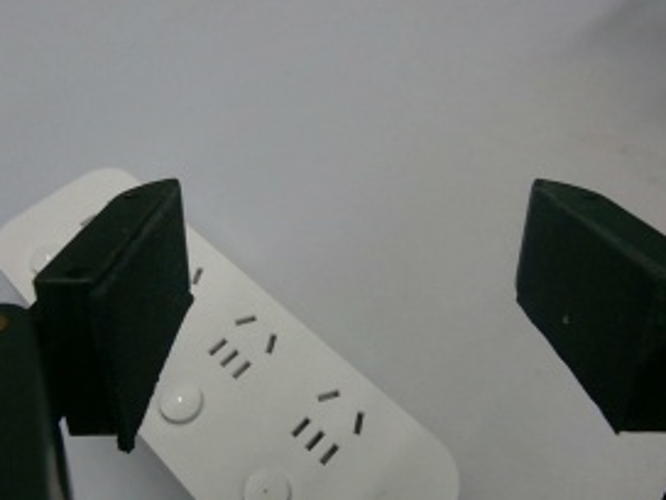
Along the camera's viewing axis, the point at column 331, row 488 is 17 centimeters out.
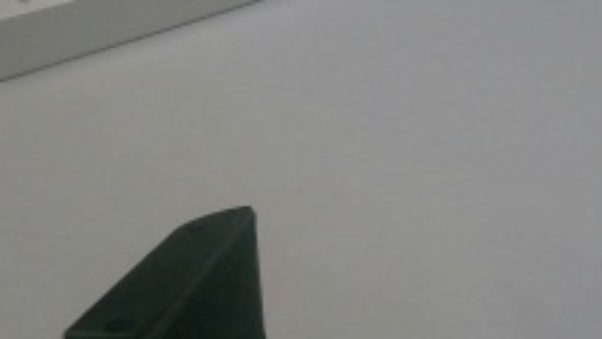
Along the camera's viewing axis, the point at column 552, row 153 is 27 centimeters out.
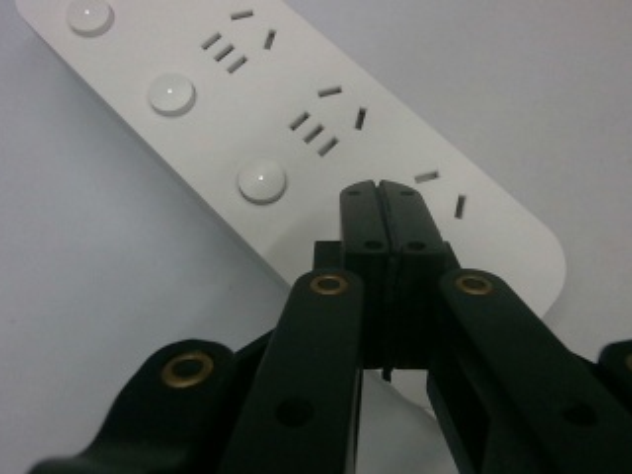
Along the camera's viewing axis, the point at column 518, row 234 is 13 centimeters out.
